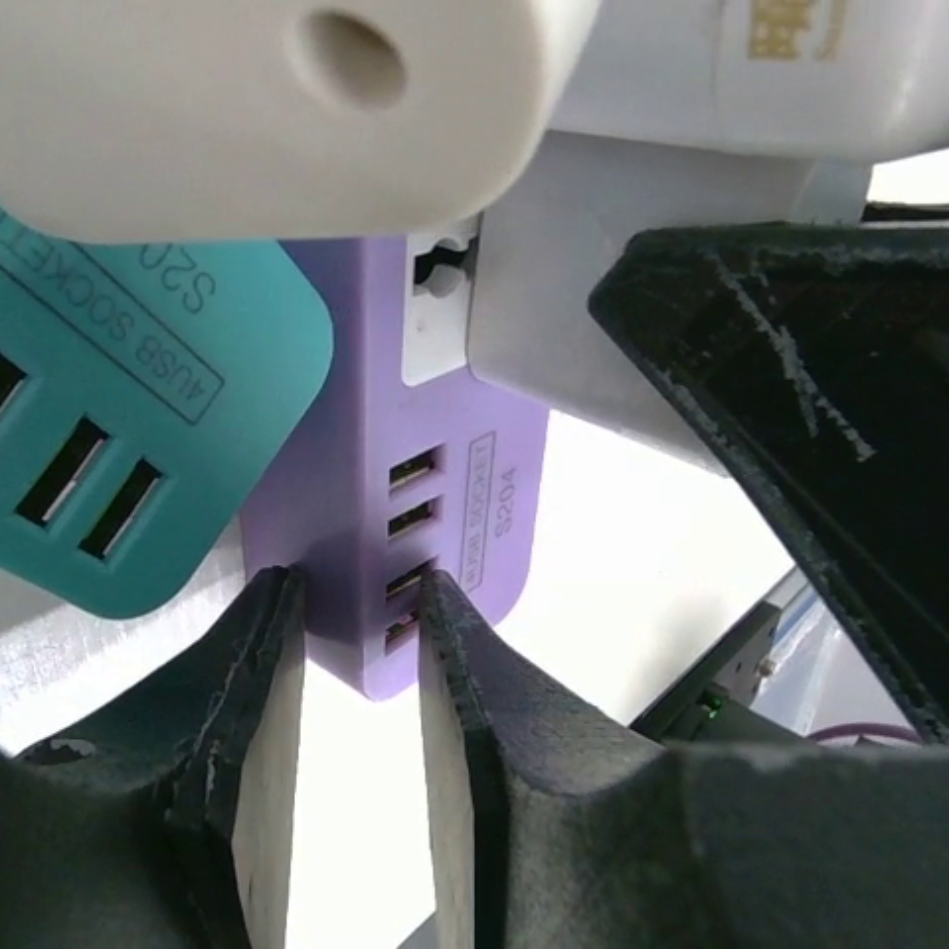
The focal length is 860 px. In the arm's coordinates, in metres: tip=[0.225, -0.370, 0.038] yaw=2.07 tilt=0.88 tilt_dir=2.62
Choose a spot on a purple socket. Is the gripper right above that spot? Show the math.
Purple socket: pixel (331, 522)
Going straight down, the gripper lands at: (347, 573)
Gap right in the picture ≈ -0.008 m
Gap up in the picture ≈ 0.016 m
Picture right, in the arm's axes = (cos(yaw), sin(yaw)) = (cos(2.07), sin(2.07)) = (-0.479, 0.878)
Picture up, in the arm's axes = (-sin(yaw), cos(yaw)) = (-0.878, -0.479)
Move = gap right * picture right + gap up * picture up = -0.008 * (-0.479, 0.878) + 0.016 * (-0.878, -0.479) = (-0.010, -0.015) m
Target = tip + move = (0.225, -0.370) + (-0.010, -0.015) = (0.215, -0.385) m
Length of the move = sqrt((-0.010)^2 + (-0.015)^2) = 0.018 m
Lined up (within 0.02 m)? 0.018 < 0.02, so yes
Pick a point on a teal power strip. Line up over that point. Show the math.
Teal power strip: pixel (46, 390)
Going straight down, the gripper lands at: (347, 573)
Gap right in the picture ≈ -0.053 m
Gap up in the picture ≈ 0.052 m
Picture right, in the arm's axes = (cos(yaw), sin(yaw)) = (cos(2.07), sin(2.07)) = (-0.479, 0.878)
Picture up, in the arm's axes = (-sin(yaw), cos(yaw)) = (-0.878, -0.479)
Move = gap right * picture right + gap up * picture up = -0.053 * (-0.479, 0.878) + 0.052 * (-0.878, -0.479) = (-0.020, -0.071) m
Target = tip + move = (0.225, -0.370) + (-0.020, -0.071) = (0.205, -0.441) m
Length of the move = sqrt((-0.020)^2 + (-0.071)^2) = 0.074 m
Lined up already (within 0.02 m)? 0.074 >= 0.02, so no
